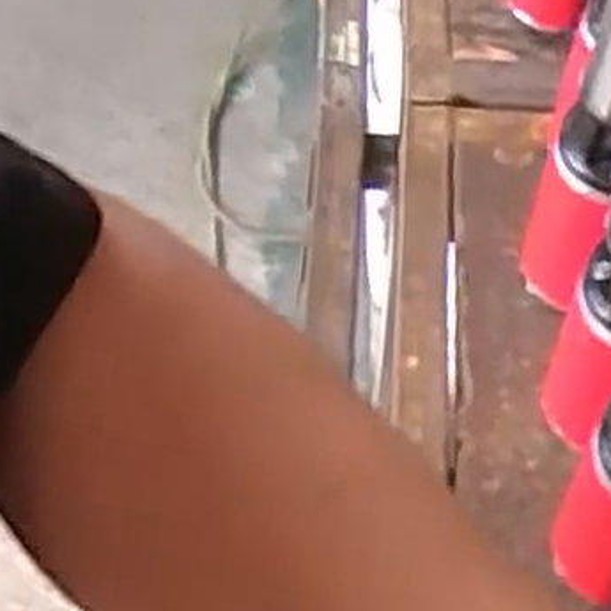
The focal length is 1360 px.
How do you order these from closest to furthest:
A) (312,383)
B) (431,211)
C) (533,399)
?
(312,383) < (533,399) < (431,211)

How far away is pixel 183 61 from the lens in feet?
6.802

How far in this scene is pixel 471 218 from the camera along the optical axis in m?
0.954

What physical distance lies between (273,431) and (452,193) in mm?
614

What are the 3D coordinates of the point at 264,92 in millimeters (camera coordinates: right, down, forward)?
(-61, -314, 2003)

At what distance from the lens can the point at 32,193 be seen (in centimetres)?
38.0

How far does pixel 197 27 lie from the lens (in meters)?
2.093

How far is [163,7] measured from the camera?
210.7 cm

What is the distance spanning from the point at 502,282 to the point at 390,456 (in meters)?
0.558

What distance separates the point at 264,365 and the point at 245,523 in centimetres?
4.3

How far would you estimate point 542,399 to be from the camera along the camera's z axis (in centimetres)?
87.5

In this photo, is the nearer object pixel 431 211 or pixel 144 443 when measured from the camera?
pixel 144 443

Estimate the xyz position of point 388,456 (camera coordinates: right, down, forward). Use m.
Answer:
(0.023, 0.040, 0.372)

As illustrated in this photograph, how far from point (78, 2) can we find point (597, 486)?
1.657m

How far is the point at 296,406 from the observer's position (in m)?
0.381

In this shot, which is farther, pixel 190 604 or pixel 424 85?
pixel 424 85

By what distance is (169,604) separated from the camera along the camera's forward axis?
0.396 m

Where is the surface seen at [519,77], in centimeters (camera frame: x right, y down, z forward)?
(16.3, -17.3, 101.8)

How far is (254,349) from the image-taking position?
39.0cm

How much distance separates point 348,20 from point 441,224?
0.199 m

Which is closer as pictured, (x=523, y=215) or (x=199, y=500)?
(x=199, y=500)

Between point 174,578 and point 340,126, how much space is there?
2.122ft

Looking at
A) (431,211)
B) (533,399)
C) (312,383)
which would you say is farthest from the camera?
(431,211)
